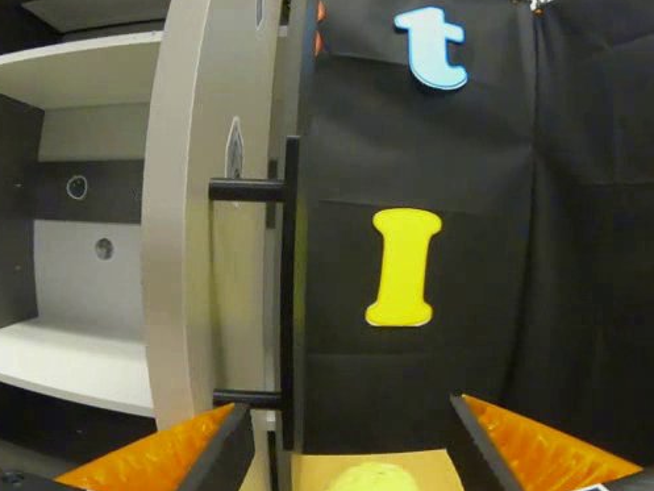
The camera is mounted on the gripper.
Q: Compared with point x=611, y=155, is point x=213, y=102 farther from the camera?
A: nope
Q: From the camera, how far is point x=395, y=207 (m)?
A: It's 0.947 m away.
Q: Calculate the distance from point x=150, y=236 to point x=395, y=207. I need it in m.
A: Best guess: 0.856 m.
